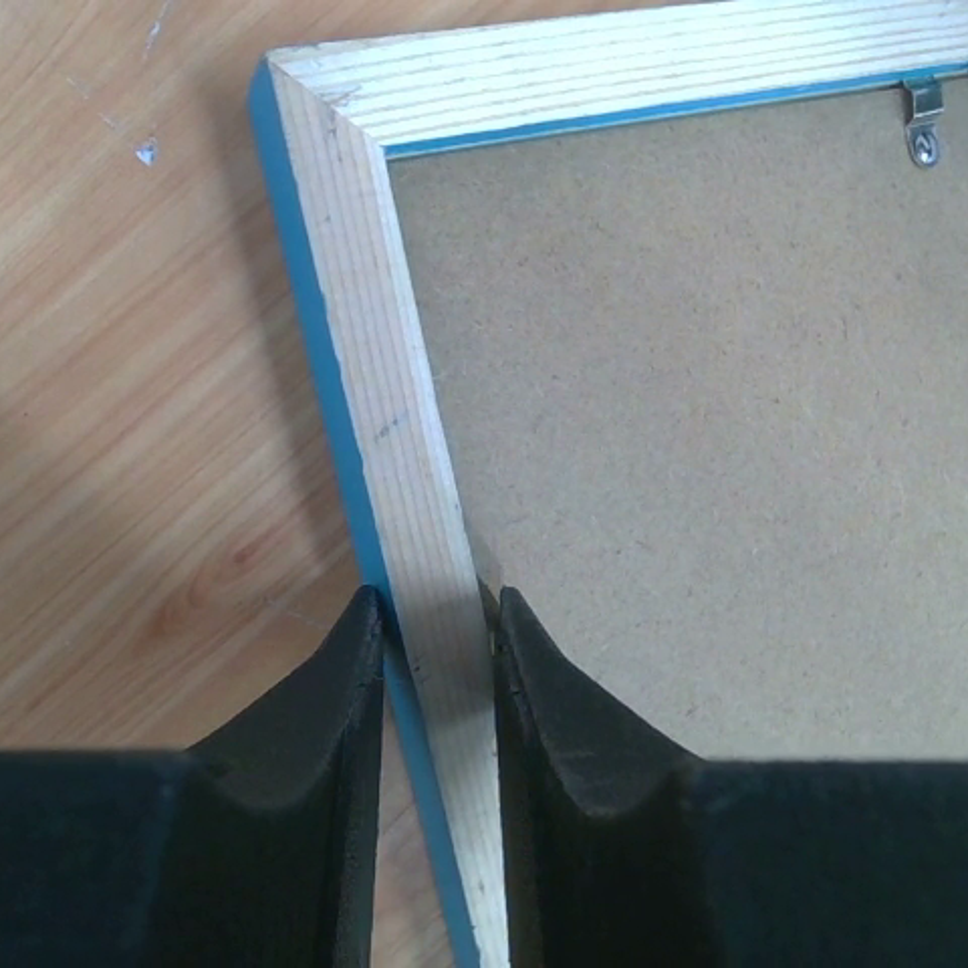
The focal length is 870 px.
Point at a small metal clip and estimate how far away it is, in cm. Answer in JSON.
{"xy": [924, 89], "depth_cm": 16.9}
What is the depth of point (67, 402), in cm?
13.4
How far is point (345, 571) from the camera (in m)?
0.15
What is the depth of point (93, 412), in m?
0.14
